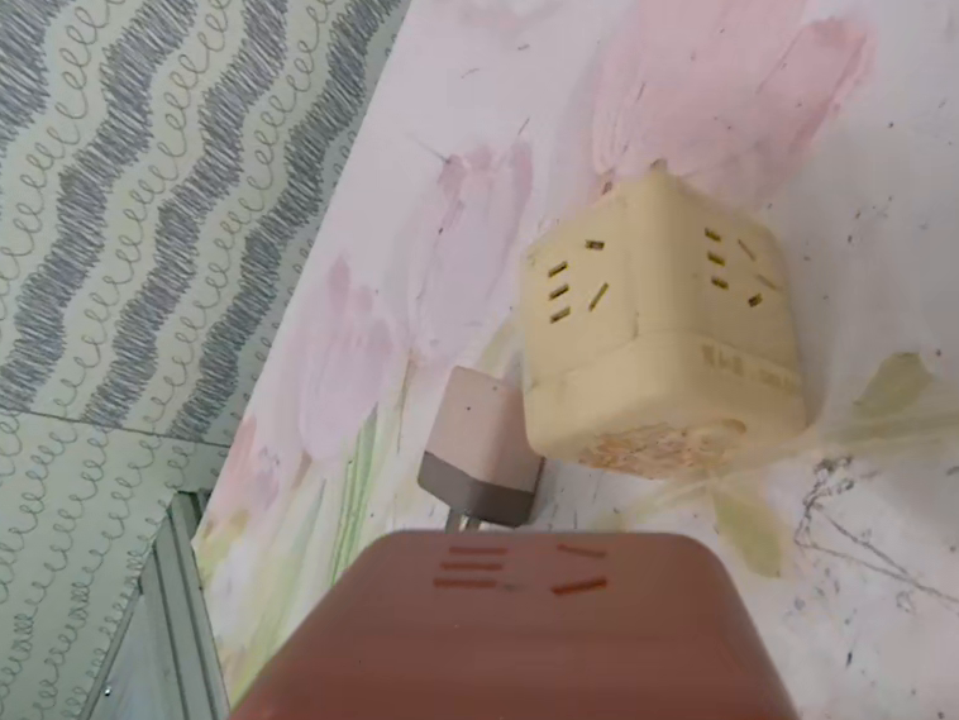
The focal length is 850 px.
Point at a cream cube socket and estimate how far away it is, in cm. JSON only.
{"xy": [662, 360], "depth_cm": 19.6}
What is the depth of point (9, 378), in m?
0.518
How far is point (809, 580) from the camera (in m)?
0.215
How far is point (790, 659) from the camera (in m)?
0.214
